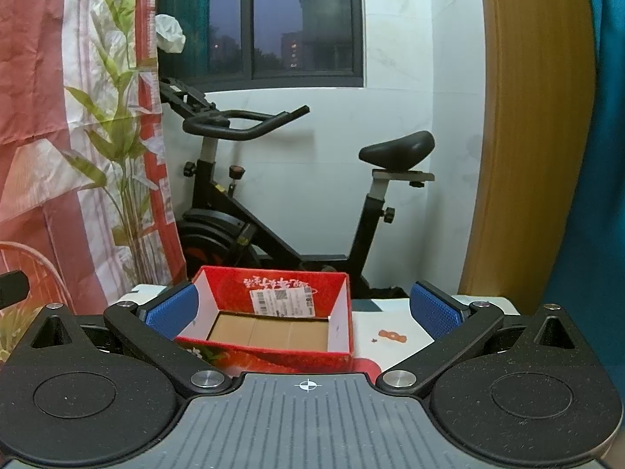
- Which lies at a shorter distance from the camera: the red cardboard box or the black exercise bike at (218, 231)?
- the red cardboard box
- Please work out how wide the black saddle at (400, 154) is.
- 9.9 centimeters
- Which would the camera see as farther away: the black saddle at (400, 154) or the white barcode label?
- the black saddle
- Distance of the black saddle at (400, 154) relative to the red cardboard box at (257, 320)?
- 60.7 centimeters
